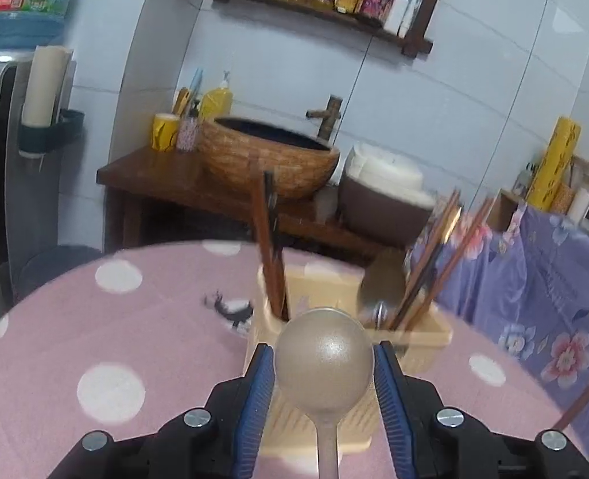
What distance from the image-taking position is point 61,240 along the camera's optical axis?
90.0 cm

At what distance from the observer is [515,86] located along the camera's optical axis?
3.426 ft

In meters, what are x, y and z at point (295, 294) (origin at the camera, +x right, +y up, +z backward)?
(0.000, -0.042, -0.267)

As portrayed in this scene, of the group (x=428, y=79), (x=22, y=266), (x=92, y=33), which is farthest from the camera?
(x=428, y=79)

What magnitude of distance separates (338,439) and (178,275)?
0.313m

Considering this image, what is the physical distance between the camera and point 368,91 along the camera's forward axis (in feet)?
3.611

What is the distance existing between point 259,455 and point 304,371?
208 mm

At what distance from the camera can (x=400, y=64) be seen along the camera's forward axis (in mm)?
1055

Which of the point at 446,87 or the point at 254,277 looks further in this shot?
the point at 446,87

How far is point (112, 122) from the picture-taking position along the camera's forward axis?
767 mm

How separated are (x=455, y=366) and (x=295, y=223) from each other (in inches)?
18.62

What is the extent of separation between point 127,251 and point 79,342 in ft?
0.658

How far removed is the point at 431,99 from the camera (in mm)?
1098

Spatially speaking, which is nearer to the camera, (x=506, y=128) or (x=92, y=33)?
(x=92, y=33)

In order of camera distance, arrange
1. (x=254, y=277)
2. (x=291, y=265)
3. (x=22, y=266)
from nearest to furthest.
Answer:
1. (x=254, y=277)
2. (x=291, y=265)
3. (x=22, y=266)

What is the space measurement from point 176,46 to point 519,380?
1.225m

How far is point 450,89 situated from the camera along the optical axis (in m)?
1.078

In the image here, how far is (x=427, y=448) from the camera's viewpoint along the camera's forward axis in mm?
65

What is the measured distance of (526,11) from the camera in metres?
0.907

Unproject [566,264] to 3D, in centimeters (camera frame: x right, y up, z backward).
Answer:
(77.4, -6.0, -78.5)

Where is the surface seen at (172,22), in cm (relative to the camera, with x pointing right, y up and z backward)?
(-36.8, 63.5, -84.5)

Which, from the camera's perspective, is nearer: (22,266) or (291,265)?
(291,265)

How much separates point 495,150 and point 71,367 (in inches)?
54.98
